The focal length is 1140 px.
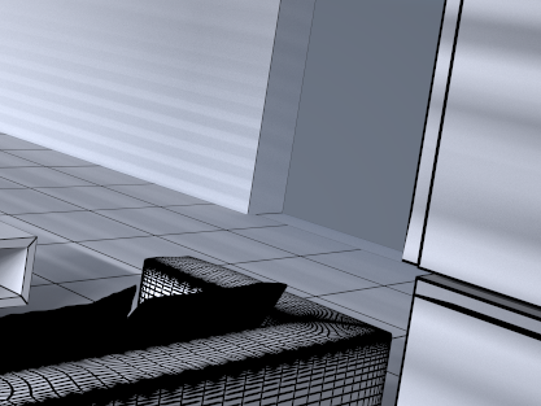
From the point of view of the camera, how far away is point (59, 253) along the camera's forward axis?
5.93 meters

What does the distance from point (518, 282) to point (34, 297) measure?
4.08 metres

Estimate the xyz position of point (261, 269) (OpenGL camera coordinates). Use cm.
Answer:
(-5, -35, -631)

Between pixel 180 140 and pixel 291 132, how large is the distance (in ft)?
2.68

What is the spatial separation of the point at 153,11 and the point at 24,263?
4.02 m

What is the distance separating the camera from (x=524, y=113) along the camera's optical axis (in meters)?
1.26

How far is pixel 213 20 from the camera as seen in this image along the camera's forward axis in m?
7.86

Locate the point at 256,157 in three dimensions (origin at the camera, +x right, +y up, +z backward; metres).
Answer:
(-0.10, 0.31, -7.65)

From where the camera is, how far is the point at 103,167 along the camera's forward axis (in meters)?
8.59

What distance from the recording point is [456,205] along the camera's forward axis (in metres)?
1.32

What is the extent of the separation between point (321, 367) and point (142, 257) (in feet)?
9.89

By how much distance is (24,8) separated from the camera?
925 cm

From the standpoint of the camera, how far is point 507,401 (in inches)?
50.7

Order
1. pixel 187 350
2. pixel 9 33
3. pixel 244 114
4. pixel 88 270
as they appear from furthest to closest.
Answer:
pixel 9 33
pixel 244 114
pixel 88 270
pixel 187 350

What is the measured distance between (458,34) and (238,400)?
6.07 feet

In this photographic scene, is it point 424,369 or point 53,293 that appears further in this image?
point 53,293

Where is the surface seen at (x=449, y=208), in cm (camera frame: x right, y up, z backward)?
(20, 0, -132)

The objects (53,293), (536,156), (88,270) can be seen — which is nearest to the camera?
(536,156)

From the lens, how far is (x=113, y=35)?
8545 millimetres

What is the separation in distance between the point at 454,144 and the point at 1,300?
3.49 meters

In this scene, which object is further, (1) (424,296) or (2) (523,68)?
(1) (424,296)

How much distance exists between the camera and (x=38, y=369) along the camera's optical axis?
2.70 m
